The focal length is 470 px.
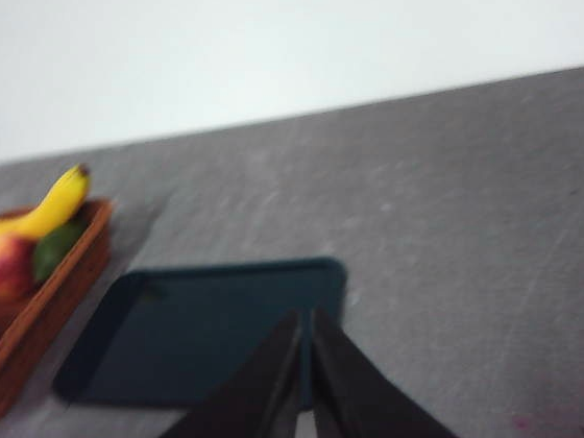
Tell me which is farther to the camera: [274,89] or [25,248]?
[274,89]

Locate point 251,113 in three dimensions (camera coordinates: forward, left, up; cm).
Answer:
(78.1, 6.7, 17.6)

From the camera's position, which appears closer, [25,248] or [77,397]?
[77,397]

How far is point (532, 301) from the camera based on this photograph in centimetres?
38.2

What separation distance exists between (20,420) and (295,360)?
1.448ft

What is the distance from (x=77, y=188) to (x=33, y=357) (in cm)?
18.6

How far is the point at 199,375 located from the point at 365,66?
499 millimetres

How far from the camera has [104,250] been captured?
1.891 feet

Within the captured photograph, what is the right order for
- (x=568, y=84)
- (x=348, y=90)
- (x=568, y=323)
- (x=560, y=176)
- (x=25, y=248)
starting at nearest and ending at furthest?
(x=568, y=323) < (x=560, y=176) < (x=25, y=248) < (x=568, y=84) < (x=348, y=90)

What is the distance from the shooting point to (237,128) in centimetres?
79.3

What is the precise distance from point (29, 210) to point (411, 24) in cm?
55.7

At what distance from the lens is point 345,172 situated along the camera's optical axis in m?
0.602

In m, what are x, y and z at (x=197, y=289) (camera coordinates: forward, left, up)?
(0.502, 0.100, -0.075)

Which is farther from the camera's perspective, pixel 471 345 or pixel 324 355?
pixel 471 345

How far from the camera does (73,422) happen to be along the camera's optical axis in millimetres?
417

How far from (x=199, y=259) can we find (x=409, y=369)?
10.84 inches

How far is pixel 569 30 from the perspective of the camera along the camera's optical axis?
619mm

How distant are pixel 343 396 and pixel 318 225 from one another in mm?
455

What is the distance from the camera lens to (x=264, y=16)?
677 millimetres

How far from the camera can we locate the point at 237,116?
78.8 cm

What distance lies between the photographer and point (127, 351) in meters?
0.460

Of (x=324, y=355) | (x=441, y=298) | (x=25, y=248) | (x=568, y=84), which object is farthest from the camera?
(x=568, y=84)

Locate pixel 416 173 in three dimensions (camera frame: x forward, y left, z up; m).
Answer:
(0.559, -0.149, 0.054)
